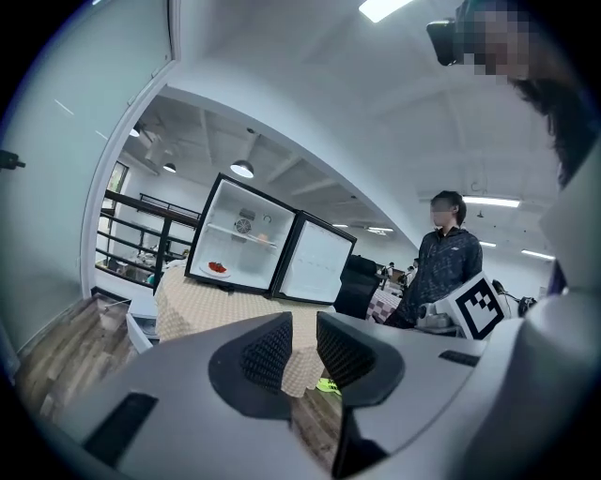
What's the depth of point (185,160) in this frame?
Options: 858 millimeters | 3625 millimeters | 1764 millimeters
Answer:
3625 millimeters
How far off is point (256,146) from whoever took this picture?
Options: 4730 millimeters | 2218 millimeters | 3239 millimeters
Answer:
3239 millimeters
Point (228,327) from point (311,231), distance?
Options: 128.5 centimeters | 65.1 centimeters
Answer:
65.1 centimeters
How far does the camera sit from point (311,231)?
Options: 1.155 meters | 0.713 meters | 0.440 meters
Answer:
0.713 meters
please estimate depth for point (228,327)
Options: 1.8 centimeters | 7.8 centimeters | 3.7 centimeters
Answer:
7.8 centimeters
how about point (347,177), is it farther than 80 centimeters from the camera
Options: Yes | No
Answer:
Yes
